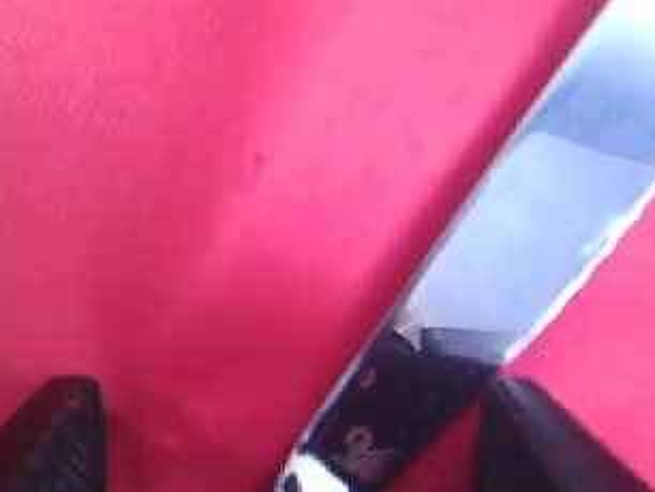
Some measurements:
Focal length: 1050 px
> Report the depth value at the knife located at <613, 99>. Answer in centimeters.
12.0 centimeters
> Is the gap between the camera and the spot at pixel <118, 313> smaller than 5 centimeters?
No
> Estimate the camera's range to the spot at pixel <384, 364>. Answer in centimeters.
12.3 centimeters
